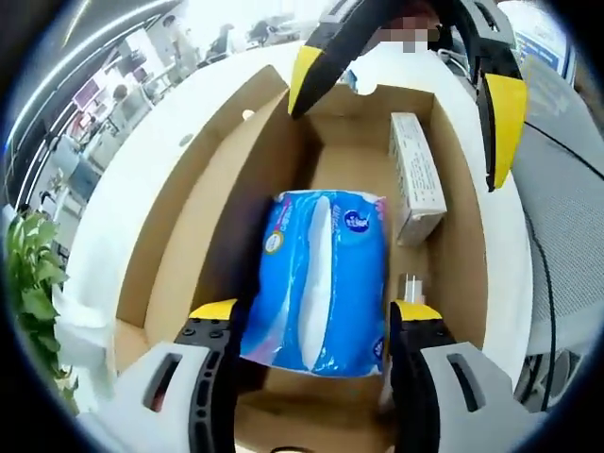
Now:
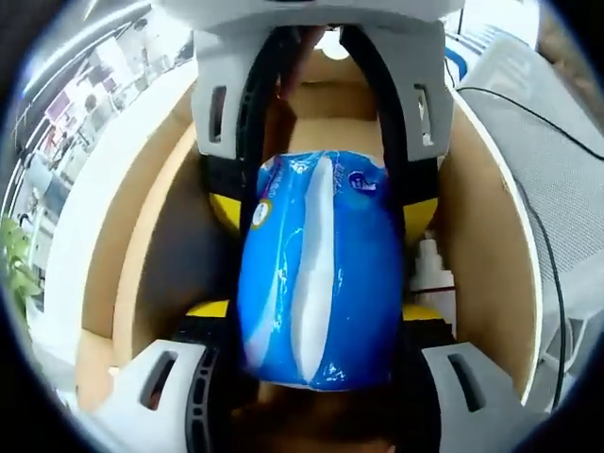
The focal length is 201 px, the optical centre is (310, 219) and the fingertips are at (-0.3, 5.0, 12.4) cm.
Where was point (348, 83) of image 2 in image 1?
[373, 116]
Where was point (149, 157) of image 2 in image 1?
[183, 173]
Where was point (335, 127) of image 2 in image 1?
[358, 157]
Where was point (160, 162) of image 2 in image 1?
[194, 178]
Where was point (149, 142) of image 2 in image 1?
[183, 158]
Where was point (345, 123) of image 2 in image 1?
[366, 152]
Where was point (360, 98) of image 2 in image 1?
[382, 129]
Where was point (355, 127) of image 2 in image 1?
[373, 156]
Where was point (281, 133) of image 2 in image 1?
[308, 161]
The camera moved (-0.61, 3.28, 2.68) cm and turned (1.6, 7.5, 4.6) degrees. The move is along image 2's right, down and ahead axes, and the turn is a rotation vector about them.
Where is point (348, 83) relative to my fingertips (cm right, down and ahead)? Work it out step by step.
Match in image 1: (373, 116)
Lens distortion: too large to triangulate
Depth ≈ 17.1 cm
Right of the camera ≈ 4.0 cm
Down from the camera ≈ -14.1 cm
From the fingertips = (right, down, depth) − fingertips = (4.0, -14.1, 17.1) − (-0.3, 5.0, 12.4) = (4.3, -19.1, 4.7) cm
Between the fingers? no
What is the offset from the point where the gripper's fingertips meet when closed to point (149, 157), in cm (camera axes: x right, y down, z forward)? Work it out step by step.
Match in image 1: (183, 173)
Lens distortion: too large to triangulate
Depth ≈ 17.1 cm
Right of the camera ≈ -19.0 cm
Down from the camera ≈ -7.3 cm
From the fingertips = (right, down, depth) − fingertips = (-19.0, -7.3, 17.1) − (-0.3, 5.0, 12.4) = (-18.7, -12.3, 4.7) cm
Between the fingers? no
